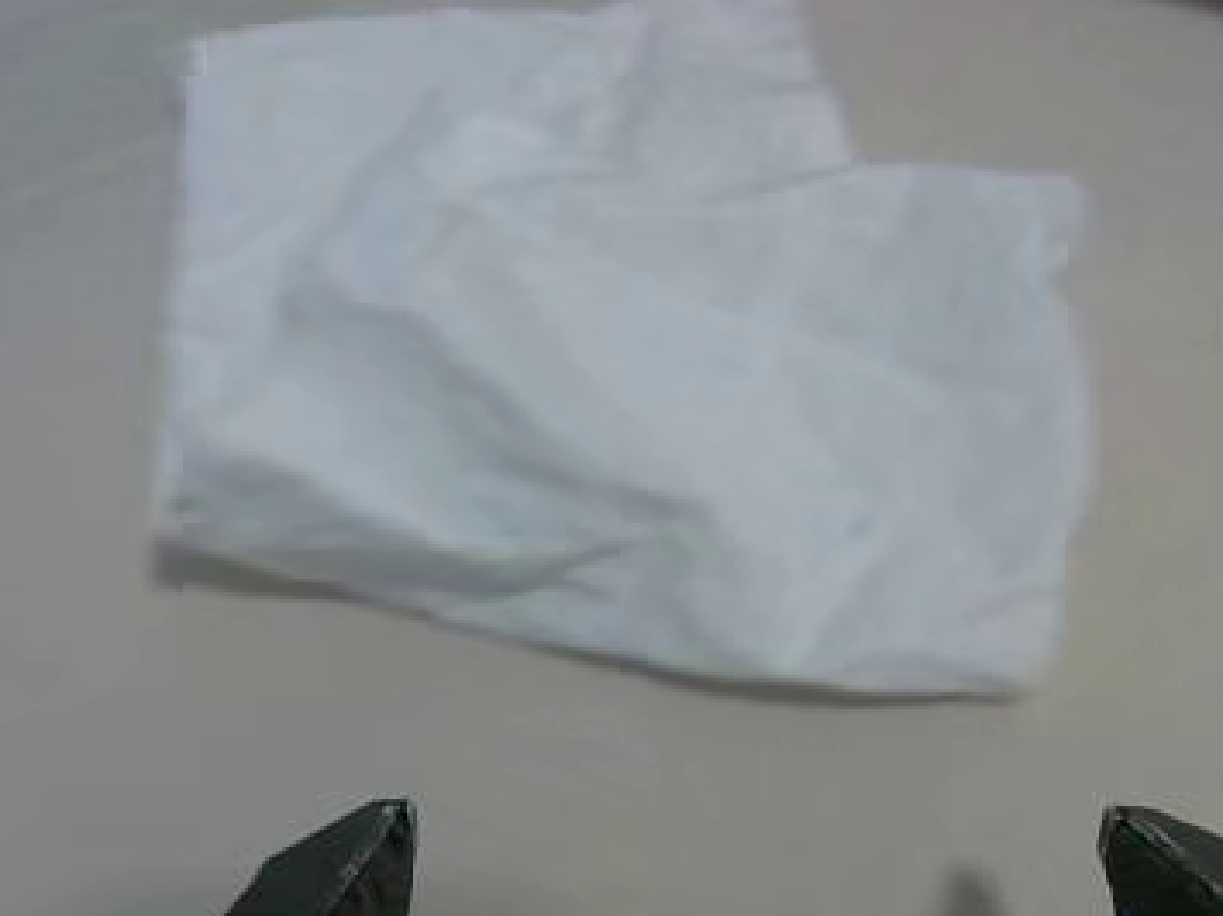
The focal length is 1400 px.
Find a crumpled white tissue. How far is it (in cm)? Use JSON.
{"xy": [621, 339], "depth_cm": 16.6}
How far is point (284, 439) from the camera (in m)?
0.154
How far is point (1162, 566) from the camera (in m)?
0.155
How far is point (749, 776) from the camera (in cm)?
14.7
